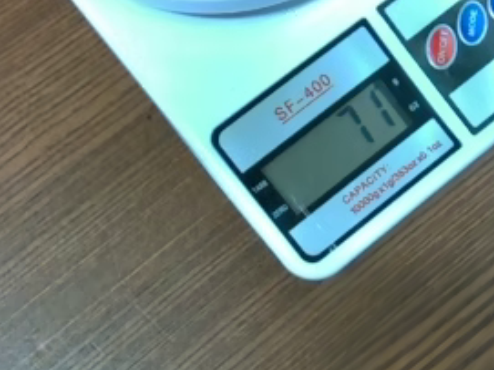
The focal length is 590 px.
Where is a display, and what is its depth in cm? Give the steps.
Position in the image: (363, 123)
Endpoints: (280, 192), (394, 98)
Apparent span = √((394 - 280)² + (192 - 98)²) = 148 px
Physical span ≈ 5.1 cm
Distance from the camera = focal length · physical span / apparent span = 590 · 5.1 / 148 = 20.3 cm
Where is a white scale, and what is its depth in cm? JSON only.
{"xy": [336, 95], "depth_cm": 20.1}
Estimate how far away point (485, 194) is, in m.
0.221
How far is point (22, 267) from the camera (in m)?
0.211
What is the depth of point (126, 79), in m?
0.220
